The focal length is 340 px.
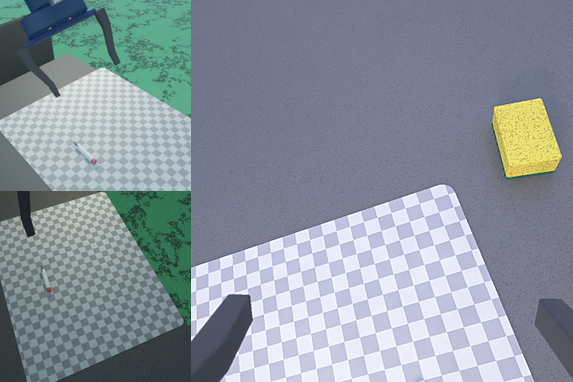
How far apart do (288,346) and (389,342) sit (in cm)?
12.2

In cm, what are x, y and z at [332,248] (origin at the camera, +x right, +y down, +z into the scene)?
(-6.5, 7.5, 44.2)

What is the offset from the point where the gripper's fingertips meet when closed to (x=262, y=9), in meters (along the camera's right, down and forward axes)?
(-0.245, -0.409, 0.562)

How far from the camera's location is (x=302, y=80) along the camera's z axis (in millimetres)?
579

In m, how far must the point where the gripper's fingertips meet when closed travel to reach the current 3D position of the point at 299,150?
0.431

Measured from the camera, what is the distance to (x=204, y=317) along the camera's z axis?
43.7 centimetres

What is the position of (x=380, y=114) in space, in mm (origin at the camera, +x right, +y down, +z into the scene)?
(-2, -115, 516)

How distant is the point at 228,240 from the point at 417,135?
309 millimetres

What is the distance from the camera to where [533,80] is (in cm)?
48.7

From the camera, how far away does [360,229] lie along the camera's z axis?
445mm

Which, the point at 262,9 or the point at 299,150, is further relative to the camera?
the point at 262,9

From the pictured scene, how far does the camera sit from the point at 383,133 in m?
0.501

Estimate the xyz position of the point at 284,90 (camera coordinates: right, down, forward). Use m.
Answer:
(-0.166, -0.170, 0.577)

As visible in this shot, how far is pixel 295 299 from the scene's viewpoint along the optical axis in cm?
42.3

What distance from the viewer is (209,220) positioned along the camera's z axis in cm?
50.0

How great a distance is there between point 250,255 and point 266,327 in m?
0.099

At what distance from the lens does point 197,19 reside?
28.30 inches

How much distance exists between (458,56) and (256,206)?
0.378m

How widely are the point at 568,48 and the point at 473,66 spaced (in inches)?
5.08

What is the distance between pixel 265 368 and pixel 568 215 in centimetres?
39.3

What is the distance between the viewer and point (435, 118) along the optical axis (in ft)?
1.619
